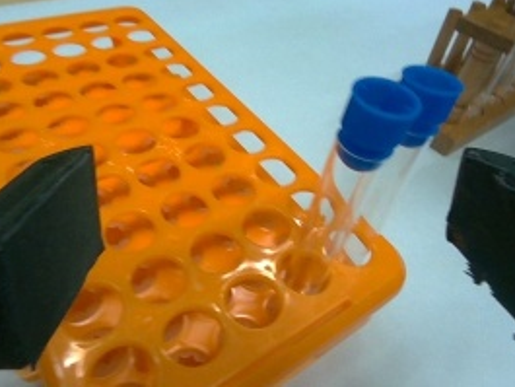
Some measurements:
Query: Which way across the photo must the orange rack at (x=187, y=316) be dragged so that it reaches the blue cap at (x=381, y=109)? Answer right or left.
Result: right
Query: If the robot picked up the blue cap at (x=381, y=109), which way would it have to carry it in the image to reach the orange rack at (x=187, y=316), down or up?
Result: down
